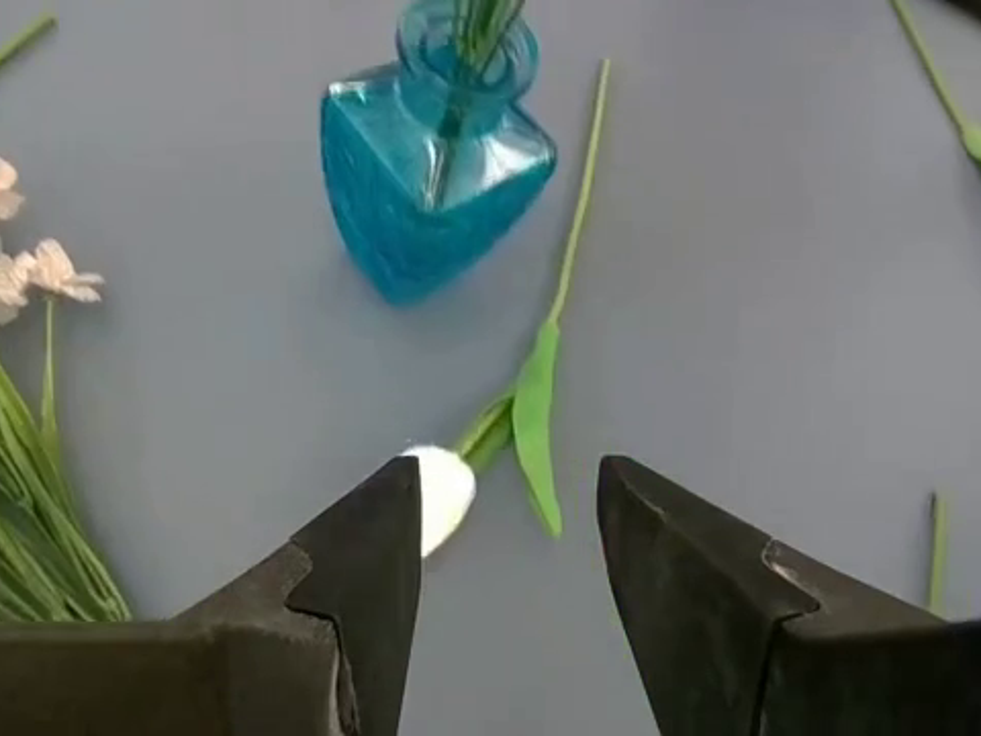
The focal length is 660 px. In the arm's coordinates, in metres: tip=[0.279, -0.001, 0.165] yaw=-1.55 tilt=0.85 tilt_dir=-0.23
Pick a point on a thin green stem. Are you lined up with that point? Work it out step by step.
Thin green stem: at (603, 70)
Where the gripper would land, going straight down: (362, 615)
Error right in the picture ≈ 0.126 m
Error up in the picture ≈ 0.315 m
Picture right, in the arm's axes = (cos(yaw), sin(yaw)) = (cos(-1.55), sin(-1.55)) = (0.021, -1.000)
Picture up, in the arm's axes = (-sin(yaw), cos(yaw)) = (1.000, 0.021)
Move = error right × picture right + error up × picture up = 0.126 × (0.021, -1.000) + 0.315 × (1.000, 0.021) = (0.318, -0.119) m
Goal = tip + move = (0.279, -0.001) + (0.318, -0.119) = (0.597, -0.120) m
Distance to move = √(0.318² + (-0.119)²) = 0.340 m
Lined up (within 0.02 m)? 0.340 ≥ 0.02, so no
